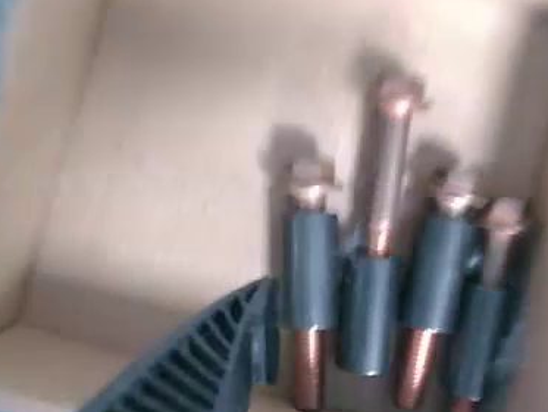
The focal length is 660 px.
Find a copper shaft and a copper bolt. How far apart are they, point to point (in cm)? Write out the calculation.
Copper shaft: at (422, 342), depth ≈ 20.2 cm
Copper bolt: at (401, 91), depth ≈ 20.5 cm
Gap in the image plane ≈ 7.7 cm
Depth gap = 20.5 - 20.2 = 0.3 cm
Distance = √(gap in the image plane² + depth gap²) = √(7.7² + 0.3²) = 7.7 cm
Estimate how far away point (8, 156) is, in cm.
17.0
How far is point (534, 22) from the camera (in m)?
0.22
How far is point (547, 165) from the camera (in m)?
0.21
